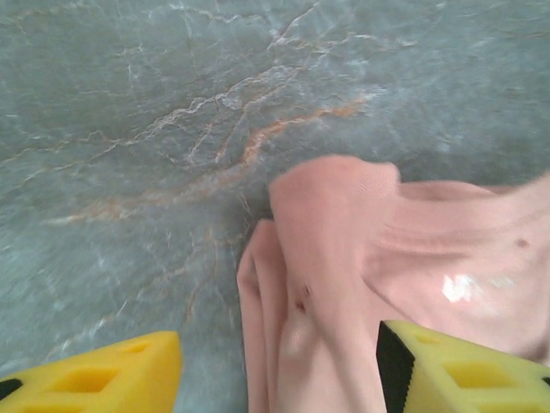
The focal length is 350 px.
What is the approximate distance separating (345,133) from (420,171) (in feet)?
0.178

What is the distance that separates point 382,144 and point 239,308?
12.4cm

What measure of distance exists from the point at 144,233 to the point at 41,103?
2.89 inches

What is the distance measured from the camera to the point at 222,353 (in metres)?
0.169

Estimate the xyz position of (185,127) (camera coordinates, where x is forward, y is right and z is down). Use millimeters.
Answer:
(175, -44, -39)

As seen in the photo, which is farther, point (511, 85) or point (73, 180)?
point (511, 85)

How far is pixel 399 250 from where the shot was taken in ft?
0.530

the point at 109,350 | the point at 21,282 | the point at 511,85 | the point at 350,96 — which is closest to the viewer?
the point at 109,350

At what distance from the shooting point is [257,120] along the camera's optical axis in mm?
187

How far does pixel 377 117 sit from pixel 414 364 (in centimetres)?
16.6

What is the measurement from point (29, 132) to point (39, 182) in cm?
2.3

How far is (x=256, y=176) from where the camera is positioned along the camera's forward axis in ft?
0.602

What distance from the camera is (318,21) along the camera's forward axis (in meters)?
0.204

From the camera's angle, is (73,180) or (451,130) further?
(451,130)

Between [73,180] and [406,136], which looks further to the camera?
[406,136]

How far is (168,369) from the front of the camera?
8.4cm

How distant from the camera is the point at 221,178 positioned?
0.583ft

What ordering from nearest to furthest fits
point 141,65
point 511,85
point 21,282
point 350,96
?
point 21,282
point 141,65
point 350,96
point 511,85

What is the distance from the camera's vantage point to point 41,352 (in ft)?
0.482

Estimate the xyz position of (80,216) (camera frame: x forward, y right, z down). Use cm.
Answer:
(15.7, -8.7, 0.5)

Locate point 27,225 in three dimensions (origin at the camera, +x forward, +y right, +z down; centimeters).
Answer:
(15.0, -10.7, 0.8)

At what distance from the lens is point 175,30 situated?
17.8 cm

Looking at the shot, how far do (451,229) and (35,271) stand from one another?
19.0 centimetres
